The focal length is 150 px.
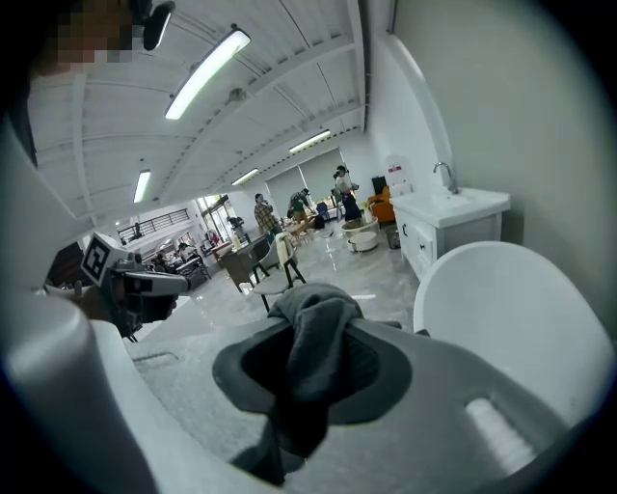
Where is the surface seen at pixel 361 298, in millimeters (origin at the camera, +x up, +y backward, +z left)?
(-582, -1413, -526)

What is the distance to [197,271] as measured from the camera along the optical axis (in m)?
3.897

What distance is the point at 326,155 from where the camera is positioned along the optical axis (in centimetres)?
469.4

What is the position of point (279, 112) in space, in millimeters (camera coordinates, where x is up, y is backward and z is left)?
(2623, -2323, 630)

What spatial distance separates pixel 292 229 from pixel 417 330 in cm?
371.2

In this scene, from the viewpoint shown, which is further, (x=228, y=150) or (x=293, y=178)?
(x=293, y=178)

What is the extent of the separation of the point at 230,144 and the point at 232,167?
139.2 centimetres

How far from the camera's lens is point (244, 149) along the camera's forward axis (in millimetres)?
3211

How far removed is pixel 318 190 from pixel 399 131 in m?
3.709

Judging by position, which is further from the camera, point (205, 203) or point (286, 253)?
point (205, 203)

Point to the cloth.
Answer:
(316, 323)

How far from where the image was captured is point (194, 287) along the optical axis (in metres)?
3.713

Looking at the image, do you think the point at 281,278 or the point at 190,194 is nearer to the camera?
the point at 281,278

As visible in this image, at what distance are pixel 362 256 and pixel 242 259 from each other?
194.8cm

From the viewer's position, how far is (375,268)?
1.803 m

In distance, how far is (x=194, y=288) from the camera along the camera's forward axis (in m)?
3.709

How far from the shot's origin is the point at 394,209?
150.7cm

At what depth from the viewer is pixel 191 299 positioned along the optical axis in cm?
144.1
